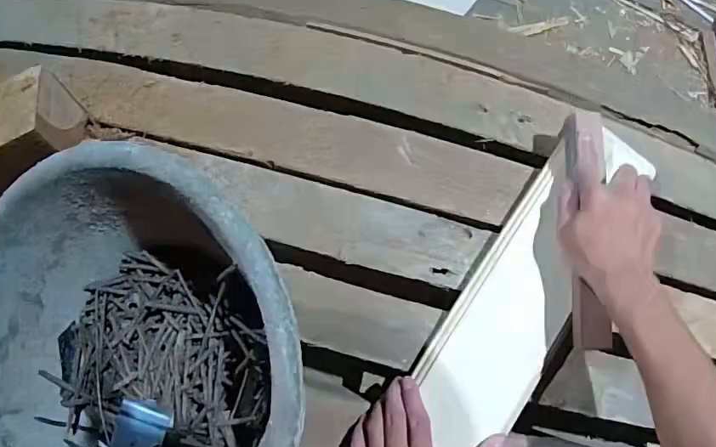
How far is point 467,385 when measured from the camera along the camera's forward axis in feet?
1.45

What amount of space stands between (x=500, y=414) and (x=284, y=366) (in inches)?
9.59

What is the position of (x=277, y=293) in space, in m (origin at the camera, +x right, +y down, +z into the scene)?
(-0.047, 0.038, 0.295)

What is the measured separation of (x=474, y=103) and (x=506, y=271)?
0.620ft

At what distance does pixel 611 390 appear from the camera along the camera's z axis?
1.494ft

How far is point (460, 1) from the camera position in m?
0.62

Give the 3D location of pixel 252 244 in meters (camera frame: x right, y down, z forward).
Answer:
(-0.062, 0.011, 0.300)

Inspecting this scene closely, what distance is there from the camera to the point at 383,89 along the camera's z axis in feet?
1.79

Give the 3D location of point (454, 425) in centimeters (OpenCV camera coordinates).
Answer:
(7.8, 17.5, 42.6)

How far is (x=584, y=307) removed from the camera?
0.43m

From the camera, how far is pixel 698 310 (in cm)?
48.1

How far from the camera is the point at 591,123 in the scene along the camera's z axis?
466mm

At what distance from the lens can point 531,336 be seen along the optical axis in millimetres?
449

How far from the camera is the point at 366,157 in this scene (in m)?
0.53
